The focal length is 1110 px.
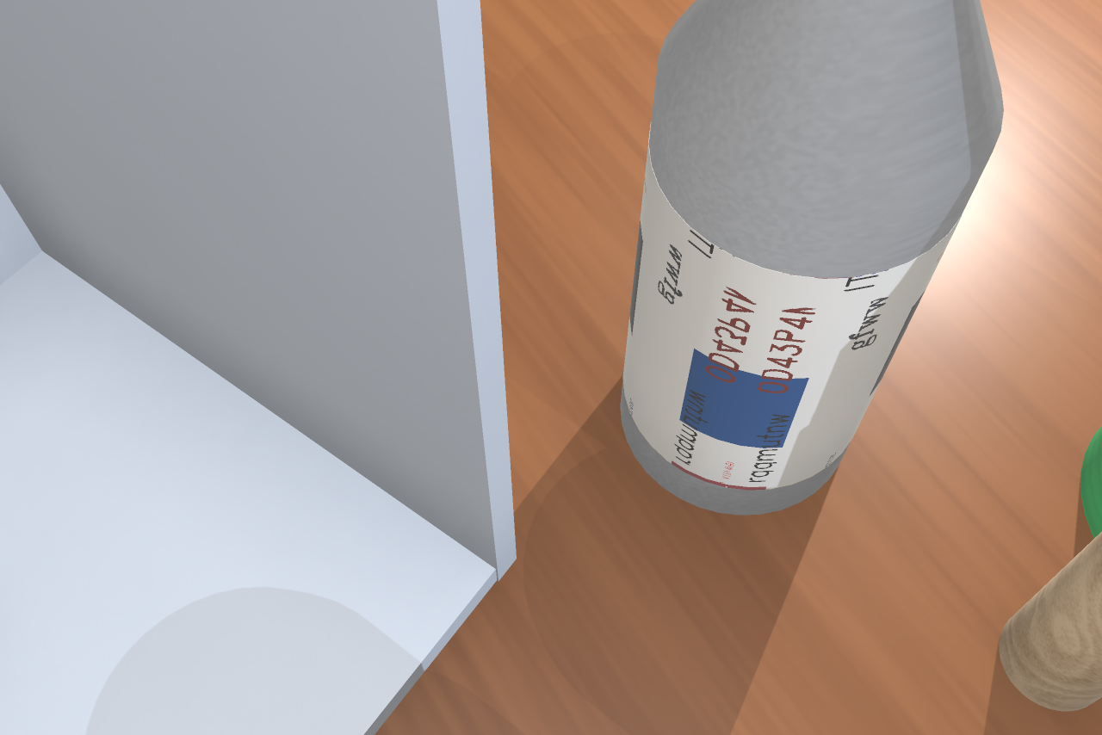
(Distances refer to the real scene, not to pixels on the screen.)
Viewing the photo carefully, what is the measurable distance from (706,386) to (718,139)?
0.222ft

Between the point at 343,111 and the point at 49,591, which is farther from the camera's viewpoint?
the point at 49,591

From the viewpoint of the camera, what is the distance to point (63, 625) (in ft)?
0.855

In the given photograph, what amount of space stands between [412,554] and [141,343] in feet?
0.324

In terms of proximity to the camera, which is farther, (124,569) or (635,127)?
(635,127)

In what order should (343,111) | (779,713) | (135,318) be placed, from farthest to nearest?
1. (135,318)
2. (779,713)
3. (343,111)

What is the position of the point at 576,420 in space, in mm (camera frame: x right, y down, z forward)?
(7, 14, 298)

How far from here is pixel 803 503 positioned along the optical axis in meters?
0.285

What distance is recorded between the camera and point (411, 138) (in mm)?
148

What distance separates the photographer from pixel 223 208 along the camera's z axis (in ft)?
0.683

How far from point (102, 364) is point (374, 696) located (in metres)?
0.120

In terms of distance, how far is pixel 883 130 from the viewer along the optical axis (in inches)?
6.91

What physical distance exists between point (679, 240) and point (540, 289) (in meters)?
0.115

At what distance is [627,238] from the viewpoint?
13.02 inches

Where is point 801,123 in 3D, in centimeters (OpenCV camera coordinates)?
(4.0, -3.9, 17.7)

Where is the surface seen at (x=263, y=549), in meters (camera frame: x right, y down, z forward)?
(-0.070, 0.044, 0.271)

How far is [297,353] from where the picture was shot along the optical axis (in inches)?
9.56

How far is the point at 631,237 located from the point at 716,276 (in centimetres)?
12.6

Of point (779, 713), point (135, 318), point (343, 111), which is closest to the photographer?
point (343, 111)

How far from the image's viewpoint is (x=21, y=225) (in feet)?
1.008

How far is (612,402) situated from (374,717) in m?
0.103

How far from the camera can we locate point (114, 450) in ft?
0.935
